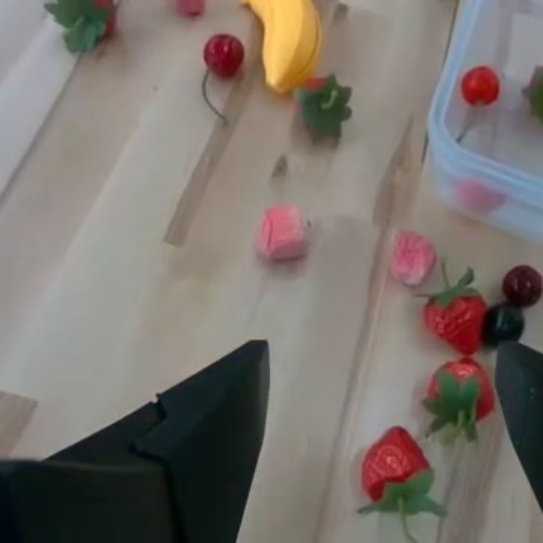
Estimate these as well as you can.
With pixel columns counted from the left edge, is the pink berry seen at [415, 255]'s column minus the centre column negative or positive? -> Positive
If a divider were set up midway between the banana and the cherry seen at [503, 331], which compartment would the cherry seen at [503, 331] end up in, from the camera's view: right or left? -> Right
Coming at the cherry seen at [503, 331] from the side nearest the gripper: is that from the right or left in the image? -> Left
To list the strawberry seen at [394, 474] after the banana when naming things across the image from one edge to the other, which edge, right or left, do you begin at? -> Left
